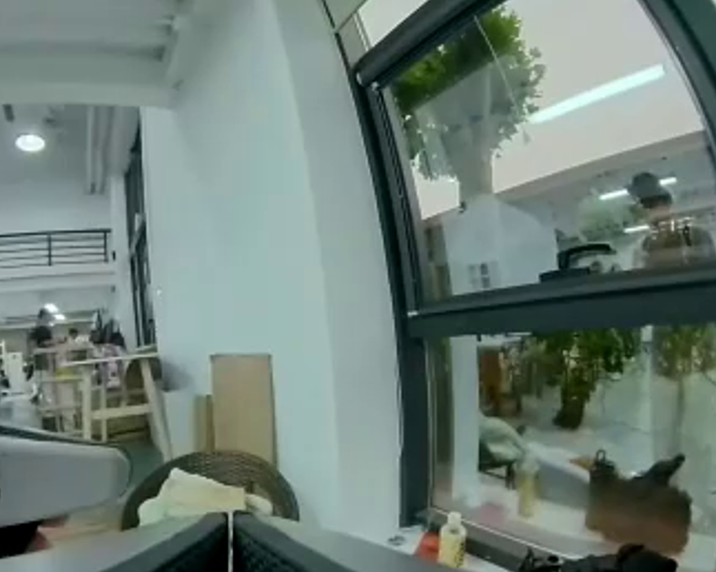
What's the spatial distance between point [433, 171] and point [91, 491], in millimeters? 1101
For this image, determine the depth of point [165, 160]. (Unit: millimeters) 2147
Which is closer: point [262, 329], point [335, 284]? point [335, 284]
